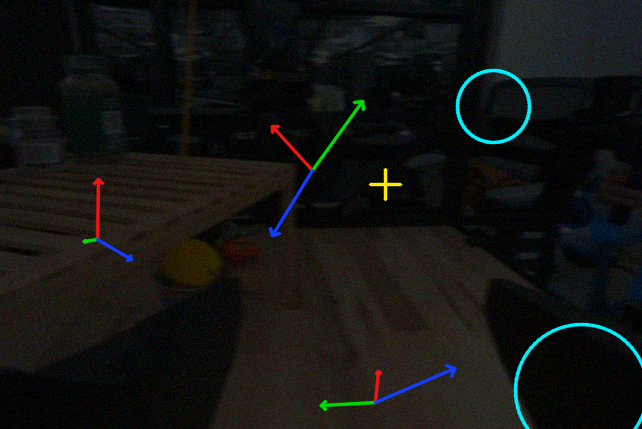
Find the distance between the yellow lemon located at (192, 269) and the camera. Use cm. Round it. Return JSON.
{"result_cm": 42}
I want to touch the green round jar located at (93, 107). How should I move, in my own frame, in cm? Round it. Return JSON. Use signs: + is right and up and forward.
{"right_cm": -24, "up_cm": 3, "forward_cm": 33}
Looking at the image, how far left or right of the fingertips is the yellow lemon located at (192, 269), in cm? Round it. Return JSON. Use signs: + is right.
{"right_cm": -14}
